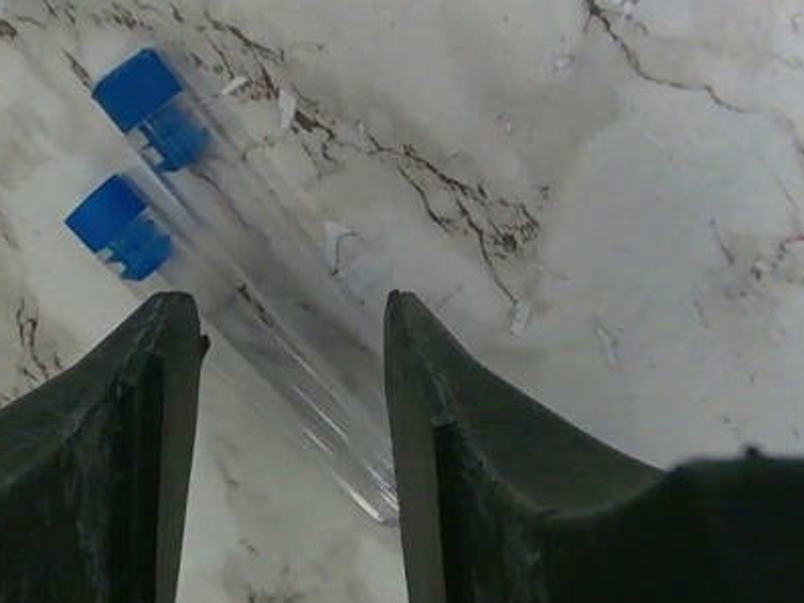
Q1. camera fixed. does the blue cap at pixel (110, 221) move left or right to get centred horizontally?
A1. right

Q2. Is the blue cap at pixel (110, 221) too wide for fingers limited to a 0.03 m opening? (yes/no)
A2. no

